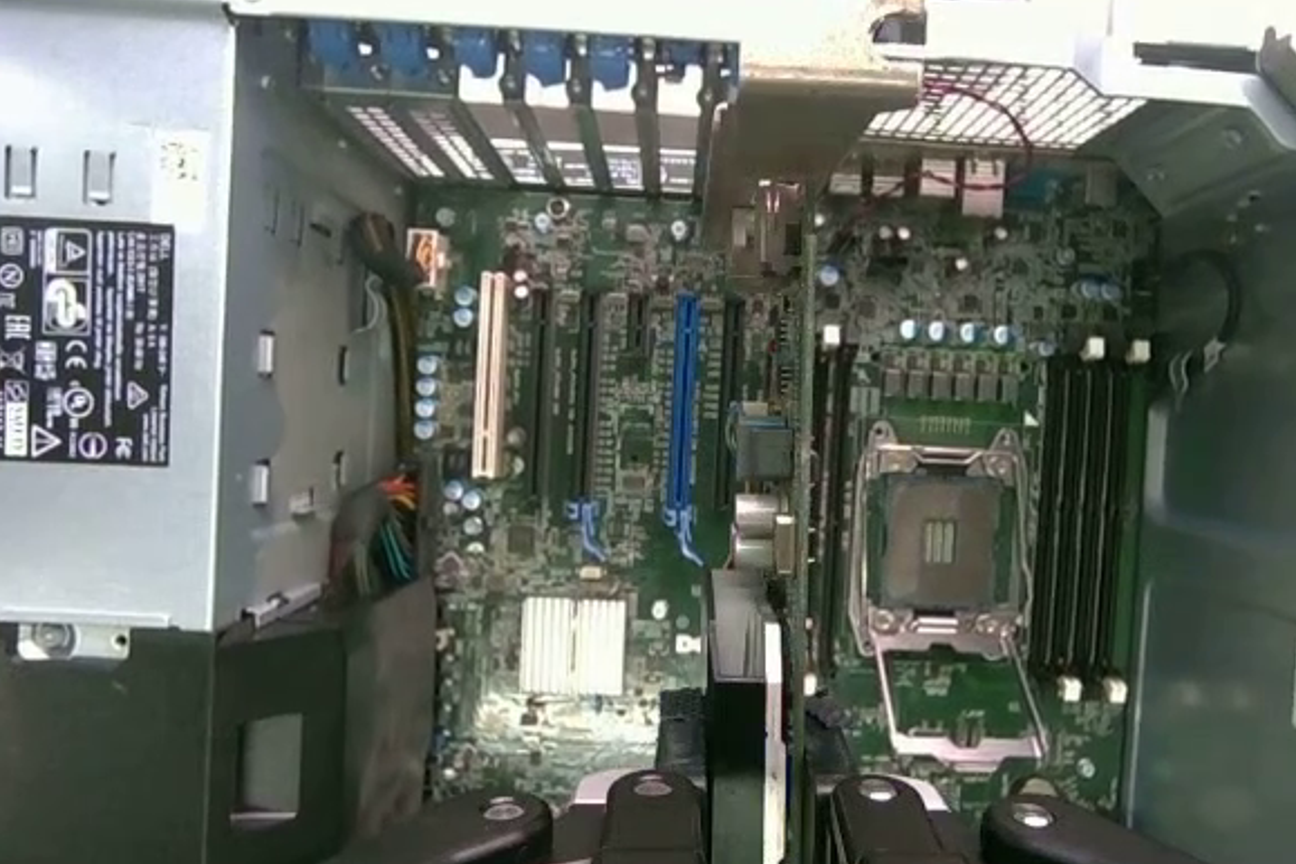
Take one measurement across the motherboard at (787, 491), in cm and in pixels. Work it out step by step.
Physical span ≈ 30.4 cm
Edge pixels: (445, 496), (1139, 487)
Span in the image = sqrt((1139 - 445)^2 + (496 - 487)^2) = 694 px
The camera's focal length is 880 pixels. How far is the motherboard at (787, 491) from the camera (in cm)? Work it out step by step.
Distance from the camera = focal length * physical span / span in the image = 880 * 30.4 / 694 = 38.5 cm
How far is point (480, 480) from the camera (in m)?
0.377
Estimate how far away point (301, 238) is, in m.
0.280
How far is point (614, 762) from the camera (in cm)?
38.4
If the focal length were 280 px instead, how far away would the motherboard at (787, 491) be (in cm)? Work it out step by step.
Distance from the camera = focal length * physical span / span in the image = 280 * 30.4 / 694 = 12.3 cm
